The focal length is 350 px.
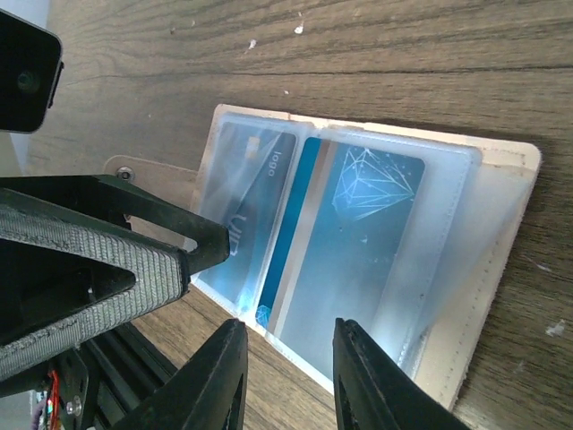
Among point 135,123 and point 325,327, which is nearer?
point 325,327

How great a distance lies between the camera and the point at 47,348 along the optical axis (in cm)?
10.9

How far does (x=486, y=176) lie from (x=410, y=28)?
0.067m

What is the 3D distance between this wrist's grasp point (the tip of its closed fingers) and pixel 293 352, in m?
0.055

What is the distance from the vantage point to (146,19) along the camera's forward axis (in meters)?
0.276

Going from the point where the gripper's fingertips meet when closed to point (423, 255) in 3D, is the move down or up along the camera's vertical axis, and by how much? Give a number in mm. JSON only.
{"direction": "up", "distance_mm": 21}

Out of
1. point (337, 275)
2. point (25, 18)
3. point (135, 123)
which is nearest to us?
point (337, 275)

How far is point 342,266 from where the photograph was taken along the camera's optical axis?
131 millimetres

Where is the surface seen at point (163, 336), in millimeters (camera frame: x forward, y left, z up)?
(228, 80, -80)

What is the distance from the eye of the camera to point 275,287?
0.502 ft

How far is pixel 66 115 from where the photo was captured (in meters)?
0.387

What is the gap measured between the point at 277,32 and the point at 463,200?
128 millimetres

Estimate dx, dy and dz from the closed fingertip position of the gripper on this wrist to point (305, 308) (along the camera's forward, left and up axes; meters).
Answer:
(0.046, -0.007, -0.004)

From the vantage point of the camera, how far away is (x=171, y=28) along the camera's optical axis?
249 millimetres

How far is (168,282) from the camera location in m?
0.111

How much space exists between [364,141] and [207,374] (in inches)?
3.84

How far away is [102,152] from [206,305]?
197 mm

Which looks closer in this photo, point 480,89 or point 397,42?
point 480,89

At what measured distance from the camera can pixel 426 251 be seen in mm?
111

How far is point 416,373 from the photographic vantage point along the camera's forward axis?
0.116 m

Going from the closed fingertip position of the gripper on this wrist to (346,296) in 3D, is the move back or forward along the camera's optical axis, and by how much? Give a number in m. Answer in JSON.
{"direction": "forward", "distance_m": 0.035}

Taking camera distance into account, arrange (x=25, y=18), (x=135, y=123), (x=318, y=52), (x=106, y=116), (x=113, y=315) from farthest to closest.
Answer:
1. (x=25, y=18)
2. (x=106, y=116)
3. (x=135, y=123)
4. (x=318, y=52)
5. (x=113, y=315)

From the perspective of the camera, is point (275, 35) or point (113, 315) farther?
point (275, 35)

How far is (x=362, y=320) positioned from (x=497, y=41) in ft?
0.339

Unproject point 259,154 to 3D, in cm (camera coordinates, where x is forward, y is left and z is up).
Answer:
(16.6, 1.2, 2.9)

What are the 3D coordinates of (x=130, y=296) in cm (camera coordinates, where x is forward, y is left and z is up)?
(11.1, 4.9, -2.6)

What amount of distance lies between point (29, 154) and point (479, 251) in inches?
22.27
